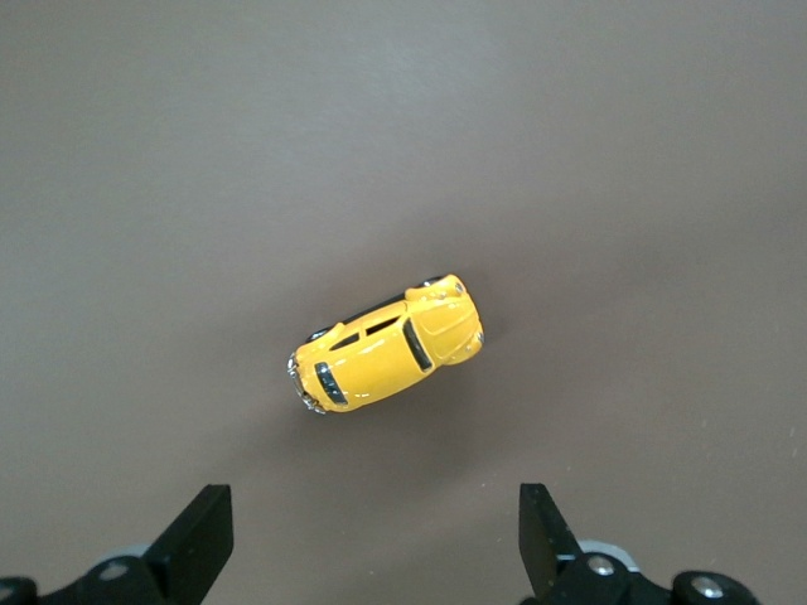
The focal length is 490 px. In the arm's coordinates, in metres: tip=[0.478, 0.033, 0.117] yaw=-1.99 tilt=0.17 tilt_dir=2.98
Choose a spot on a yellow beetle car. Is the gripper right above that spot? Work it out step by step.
Yellow beetle car: at (357, 362)
Where the gripper would land: (379, 383)
Error right in the image ≈ -0.012 m
Error up in the image ≈ 0.011 m
Image right, in the arm's axes = (cos(yaw), sin(yaw)) = (cos(-1.99), sin(-1.99)) = (-0.407, -0.913)
Image up, in the arm's axes = (-sin(yaw), cos(yaw)) = (0.913, -0.407)
Move = error right × image right + error up × image up = -0.012 × (-0.407, -0.913) + 0.011 × (0.913, -0.407) = (0.015, 0.006) m
Target = tip + move = (0.478, 0.033) + (0.015, 0.006) = (0.493, 0.039) m
Distance to move = √(0.015² + 0.006²) = 0.016 m
Lined up (within 0.02 m)? 0.016 < 0.02, so yes
